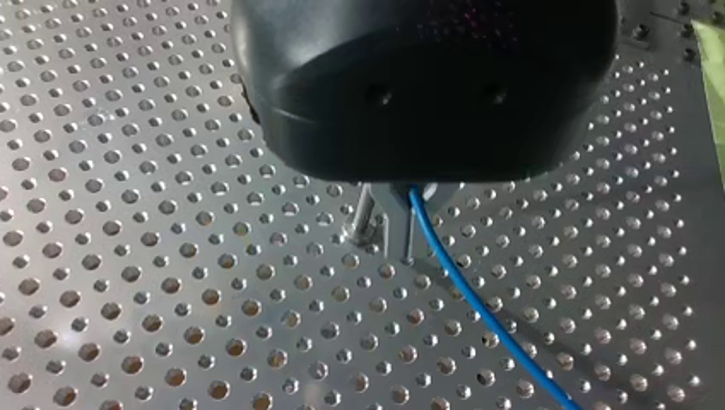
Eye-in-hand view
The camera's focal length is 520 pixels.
<question>How far away does the spot at (111, 135) sit from the point where this was shot in centimetres? Number only.</question>
<answer>29.2</answer>
<question>How far away does the spot at (60, 152) sit from the point where this was shot in centimetres? Number only.</question>
<answer>28.2</answer>
<question>How far away does the spot at (50, 69) sit from the point where this was shot in centimetres? Number only.</question>
<answer>30.8</answer>
